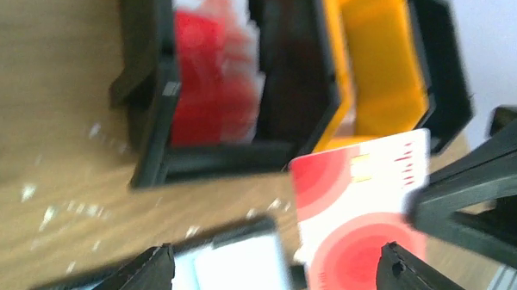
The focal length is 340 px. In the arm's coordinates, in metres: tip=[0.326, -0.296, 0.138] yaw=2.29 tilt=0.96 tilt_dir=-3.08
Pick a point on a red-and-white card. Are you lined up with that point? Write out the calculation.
Red-and-white card: at (354, 188)
Spot straight below the gripper: (125, 252)
Error right in the picture ≈ 0.043 m
Error up in the picture ≈ 0.026 m
Picture right, in the arm's axes = (cos(yaw), sin(yaw)) = (cos(2.29), sin(2.29)) = (-0.659, 0.752)
Picture up, in the arm's axes = (-sin(yaw), cos(yaw)) = (-0.752, -0.659)
Move = error right · picture right + error up · picture up = 0.043 · (-0.659, 0.752) + 0.026 · (-0.752, -0.659) = (-0.048, 0.015) m
Target = tip + move = (0.326, -0.296) + (-0.048, 0.015) = (0.278, -0.281) m
Length of the move = √((-0.048)² + 0.015²) = 0.050 m
Lined up (within 0.02 m)? 0.050 ≥ 0.02, so no
